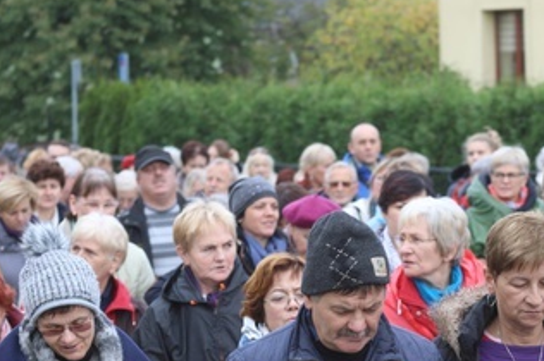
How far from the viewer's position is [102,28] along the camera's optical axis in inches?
1875

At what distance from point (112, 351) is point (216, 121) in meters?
28.6

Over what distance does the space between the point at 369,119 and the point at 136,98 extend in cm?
1065

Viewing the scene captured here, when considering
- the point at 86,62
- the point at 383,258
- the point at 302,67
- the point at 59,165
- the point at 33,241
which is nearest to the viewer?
the point at 383,258

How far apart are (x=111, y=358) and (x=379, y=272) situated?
3.83 feet

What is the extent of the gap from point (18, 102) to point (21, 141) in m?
1.02

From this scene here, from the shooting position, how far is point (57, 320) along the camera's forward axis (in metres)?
6.06

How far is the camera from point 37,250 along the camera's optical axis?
33.2 ft

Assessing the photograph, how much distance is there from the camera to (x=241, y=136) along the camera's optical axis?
33598mm

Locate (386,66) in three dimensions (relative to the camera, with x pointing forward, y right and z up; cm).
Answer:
(5368, 319, 319)

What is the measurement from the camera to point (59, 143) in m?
24.6

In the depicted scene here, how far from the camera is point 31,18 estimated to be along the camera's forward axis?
47.8 metres

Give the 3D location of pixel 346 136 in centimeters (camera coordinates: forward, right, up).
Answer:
(3001, 117, 68)

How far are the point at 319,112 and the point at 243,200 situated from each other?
20.7 meters

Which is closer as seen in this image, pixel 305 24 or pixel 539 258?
pixel 539 258

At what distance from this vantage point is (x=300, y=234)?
9.57 metres

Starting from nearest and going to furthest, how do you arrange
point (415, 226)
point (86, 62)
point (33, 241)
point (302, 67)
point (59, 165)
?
1. point (415, 226)
2. point (33, 241)
3. point (59, 165)
4. point (86, 62)
5. point (302, 67)

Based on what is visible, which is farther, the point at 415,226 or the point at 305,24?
the point at 305,24

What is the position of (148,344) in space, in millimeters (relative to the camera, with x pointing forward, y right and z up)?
(7782, -496, -663)

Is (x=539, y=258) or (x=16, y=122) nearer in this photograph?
(x=539, y=258)

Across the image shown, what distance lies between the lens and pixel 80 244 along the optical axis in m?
9.06

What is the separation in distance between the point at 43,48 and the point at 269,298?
136 ft

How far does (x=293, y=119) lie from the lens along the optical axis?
31.9 meters
